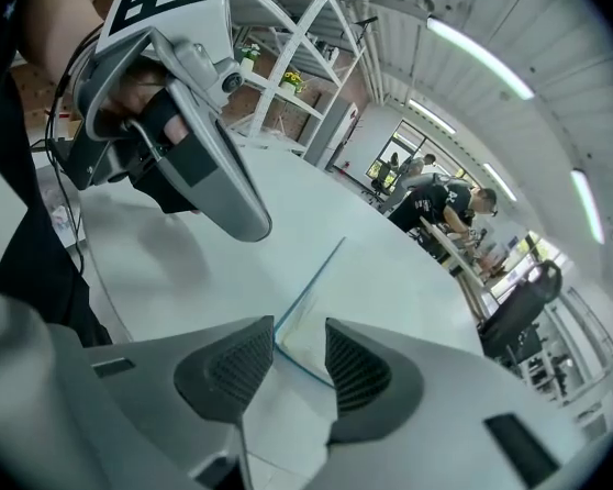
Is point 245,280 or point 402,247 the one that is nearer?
point 245,280

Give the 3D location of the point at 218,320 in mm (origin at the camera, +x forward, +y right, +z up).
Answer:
(102, -62, -54)

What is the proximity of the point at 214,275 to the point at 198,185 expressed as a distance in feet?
0.26

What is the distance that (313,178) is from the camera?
1.451ft

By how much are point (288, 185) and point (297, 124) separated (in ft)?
8.88

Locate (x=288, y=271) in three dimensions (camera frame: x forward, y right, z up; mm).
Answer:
(166, -18, -27)

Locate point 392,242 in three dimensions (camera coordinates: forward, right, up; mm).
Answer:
(385, 213, 6)

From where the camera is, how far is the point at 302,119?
2.31 metres

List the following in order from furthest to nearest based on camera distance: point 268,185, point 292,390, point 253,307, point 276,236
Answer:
1. point 268,185
2. point 276,236
3. point 253,307
4. point 292,390

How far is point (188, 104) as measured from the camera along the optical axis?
2.15 inches

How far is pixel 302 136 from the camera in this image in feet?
8.16

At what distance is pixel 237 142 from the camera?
0.98 m

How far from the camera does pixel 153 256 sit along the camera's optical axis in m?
0.10

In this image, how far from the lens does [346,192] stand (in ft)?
1.67

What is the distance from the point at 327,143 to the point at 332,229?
2.67 m

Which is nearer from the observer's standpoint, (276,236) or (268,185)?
(276,236)

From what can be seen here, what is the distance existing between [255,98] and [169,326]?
2138 mm

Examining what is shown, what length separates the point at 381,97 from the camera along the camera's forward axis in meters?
3.15

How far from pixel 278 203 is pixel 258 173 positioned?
0.337ft

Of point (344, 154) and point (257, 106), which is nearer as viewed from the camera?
point (257, 106)

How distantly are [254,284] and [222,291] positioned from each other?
2.8cm

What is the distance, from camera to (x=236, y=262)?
0.14 metres

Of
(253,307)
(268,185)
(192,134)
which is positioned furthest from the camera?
(268,185)
